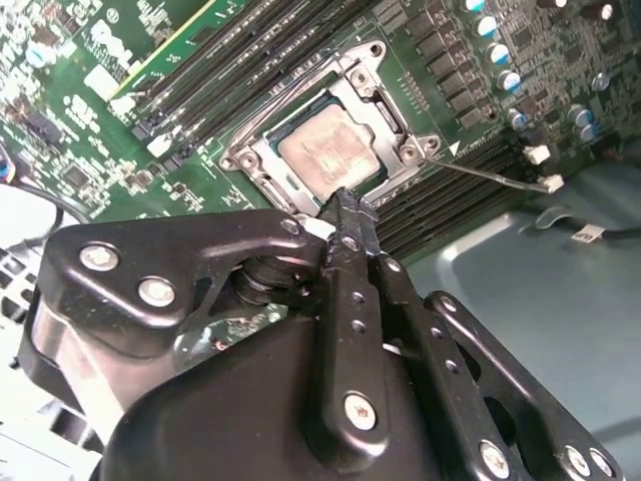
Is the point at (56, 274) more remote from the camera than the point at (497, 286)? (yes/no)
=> No.
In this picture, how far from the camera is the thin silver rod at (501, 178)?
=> 21.5 centimeters.
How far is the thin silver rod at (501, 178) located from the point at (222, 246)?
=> 17.7 centimeters.
